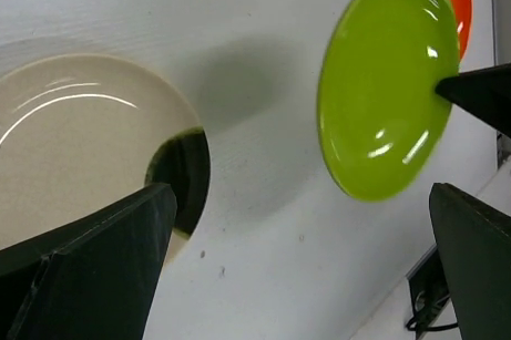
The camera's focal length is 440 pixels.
Which way the cream plate at <63, 137> moves to reach the lime-green plate at <394, 47>, left or right in the image: right.
Vertical direction of the cream plate at <63, 137> from the lime-green plate at <394, 47> in the frame: down
